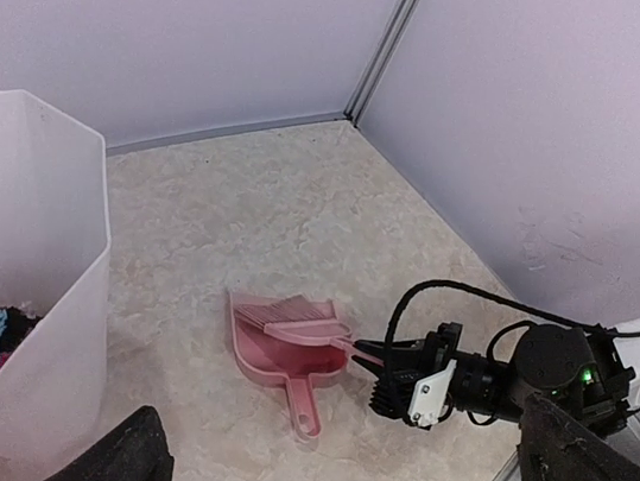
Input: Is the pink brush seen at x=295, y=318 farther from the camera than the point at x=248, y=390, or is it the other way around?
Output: pink brush seen at x=295, y=318
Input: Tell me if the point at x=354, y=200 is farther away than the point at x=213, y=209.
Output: Yes.
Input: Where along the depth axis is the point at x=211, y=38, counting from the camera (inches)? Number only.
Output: 23.6
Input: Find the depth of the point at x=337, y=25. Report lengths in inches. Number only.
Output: 28.8
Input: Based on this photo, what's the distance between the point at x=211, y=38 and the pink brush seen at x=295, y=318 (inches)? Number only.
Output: 17.6
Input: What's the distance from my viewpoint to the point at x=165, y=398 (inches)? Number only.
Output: 16.3
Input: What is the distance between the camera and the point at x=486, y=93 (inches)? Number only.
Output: 28.3
